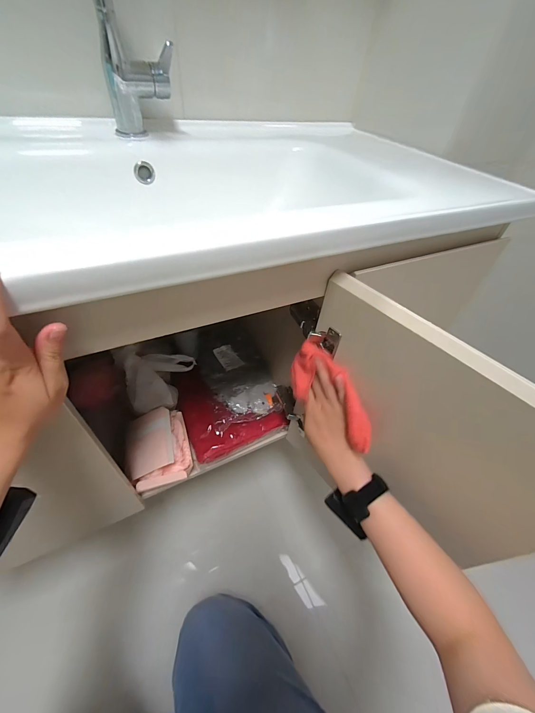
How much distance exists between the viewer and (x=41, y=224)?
0.430 m

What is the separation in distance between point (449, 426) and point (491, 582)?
1.119 metres

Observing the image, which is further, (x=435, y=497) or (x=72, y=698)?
(x=72, y=698)

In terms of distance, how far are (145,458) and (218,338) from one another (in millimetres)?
285

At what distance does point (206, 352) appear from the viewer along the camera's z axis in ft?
2.112

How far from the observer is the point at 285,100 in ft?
2.227

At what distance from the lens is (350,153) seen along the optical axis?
0.552 meters

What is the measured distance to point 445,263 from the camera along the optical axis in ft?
1.718

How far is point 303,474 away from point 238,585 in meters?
0.325

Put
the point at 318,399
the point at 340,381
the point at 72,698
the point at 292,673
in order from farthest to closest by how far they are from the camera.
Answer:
1. the point at 72,698
2. the point at 292,673
3. the point at 318,399
4. the point at 340,381

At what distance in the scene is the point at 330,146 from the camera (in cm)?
56.5

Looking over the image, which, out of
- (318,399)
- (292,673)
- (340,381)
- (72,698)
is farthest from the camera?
(72,698)

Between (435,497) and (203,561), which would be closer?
(435,497)

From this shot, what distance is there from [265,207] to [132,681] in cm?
101.4

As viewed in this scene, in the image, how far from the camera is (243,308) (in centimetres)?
33.2

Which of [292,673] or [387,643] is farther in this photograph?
[387,643]

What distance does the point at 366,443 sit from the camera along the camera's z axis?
0.364 m

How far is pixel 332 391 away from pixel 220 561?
0.662 m

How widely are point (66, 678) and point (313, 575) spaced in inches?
21.88

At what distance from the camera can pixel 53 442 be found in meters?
0.291

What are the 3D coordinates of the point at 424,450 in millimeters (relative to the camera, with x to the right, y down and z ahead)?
(272, 163, 496)

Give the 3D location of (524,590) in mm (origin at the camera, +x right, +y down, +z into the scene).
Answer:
(905, 823, 1003)

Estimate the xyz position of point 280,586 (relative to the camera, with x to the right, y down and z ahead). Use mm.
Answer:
(34, 606, 749)
